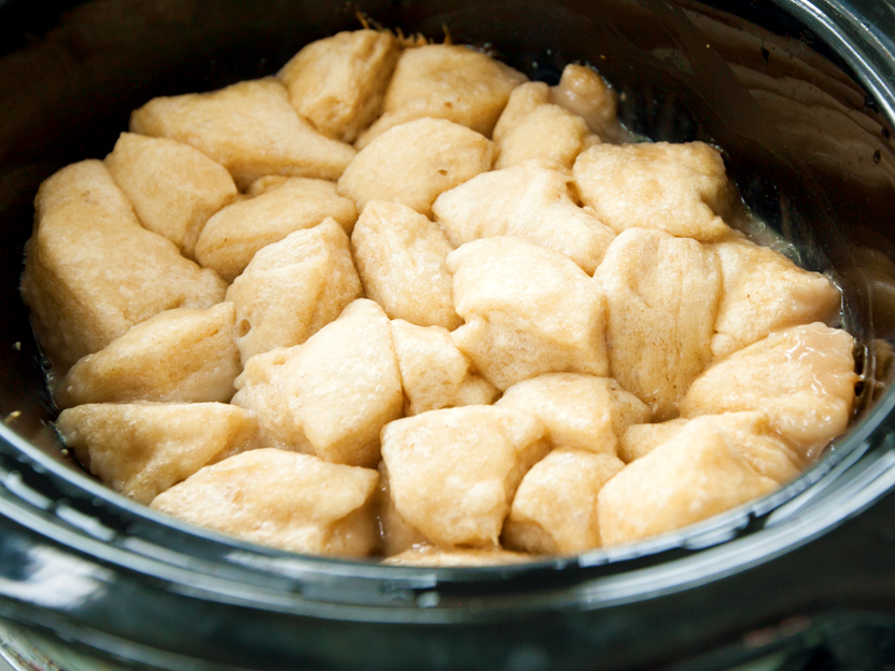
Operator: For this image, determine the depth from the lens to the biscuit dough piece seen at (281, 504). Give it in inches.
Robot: 14.3 inches
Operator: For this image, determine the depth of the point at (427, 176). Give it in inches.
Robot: 18.2 inches
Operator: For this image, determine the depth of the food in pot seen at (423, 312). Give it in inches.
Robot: 16.5 inches
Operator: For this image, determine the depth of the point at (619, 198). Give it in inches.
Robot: 17.6 inches
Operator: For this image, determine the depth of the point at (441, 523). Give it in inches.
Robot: 14.3 inches
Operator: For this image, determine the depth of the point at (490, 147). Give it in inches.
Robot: 18.8 inches
